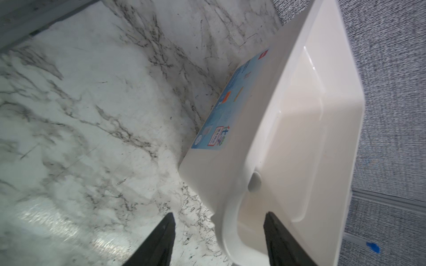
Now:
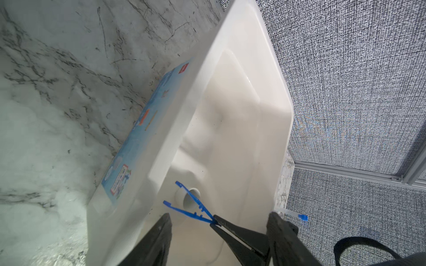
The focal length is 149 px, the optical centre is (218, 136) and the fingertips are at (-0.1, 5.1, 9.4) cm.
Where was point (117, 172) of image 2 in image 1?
[211, 134]
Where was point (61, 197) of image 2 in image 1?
[161, 152]
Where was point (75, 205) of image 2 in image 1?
[168, 161]
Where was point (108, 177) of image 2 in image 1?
[199, 141]
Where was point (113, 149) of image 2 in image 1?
[196, 124]
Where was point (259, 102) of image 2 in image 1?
[324, 95]
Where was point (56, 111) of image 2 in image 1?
[169, 87]
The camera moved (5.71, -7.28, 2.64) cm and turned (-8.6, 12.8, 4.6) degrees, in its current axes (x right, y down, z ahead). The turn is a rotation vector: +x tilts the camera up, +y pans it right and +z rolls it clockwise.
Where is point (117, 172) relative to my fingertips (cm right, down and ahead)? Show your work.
In image 1: (211, 134)
Lens distortion: small
Without the rotation = (211, 134) rotated by (8.6, -12.8, -4.6) degrees = (175, 113)
Parallax in y = 113 - 172 = -59 px
Pixels from centre = 113 - 136 = -23 px
Depth = (focal length · move down - pixels from centre · move ahead) / parallax = (149 · (-7.28) - (-23) · 2.64) / (-59) = (-1084.72 - (-60.72)) / (-59) = -1024 / (-59) = 17.4 cm
Right of the camera ≈ -11.9 cm
Down from the camera ≈ 4.0 cm
From the fingertips = (right, down, depth) - fingertips = (-11.9, 4.0, 17.4) - (-0.1, 5.1, 9.4) = (-11.8, -1.1, 8.0) cm
Would the fingertips close on that exact spot? no
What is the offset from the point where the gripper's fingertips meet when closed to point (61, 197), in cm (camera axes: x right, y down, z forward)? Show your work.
In image 1: (161, 152)
Lens distortion: small
Without the rotation = (161, 152) rotated by (8.6, -12.8, -4.6) degrees = (120, 137)
Parallax in y = 137 - 197 = -60 px
Pixels from centre = 137 - 136 = 1 px
Depth = (focal length · move down - pixels from centre · move ahead) / parallax = (149 · (-7.28) - 1 · 2.64) / (-60) = (-1084.72 - 2.64) / (-60) = -1087.36 / (-60) = 18.1 cm
Right of the camera ≈ -19.2 cm
Down from the camera ≈ 6.9 cm
From the fingertips = (right, down, depth) - fingertips = (-19.2, 6.9, 18.1) - (-0.1, 5.1, 9.4) = (-19.1, 1.8, 8.7) cm
Would the fingertips close on that exact spot? no
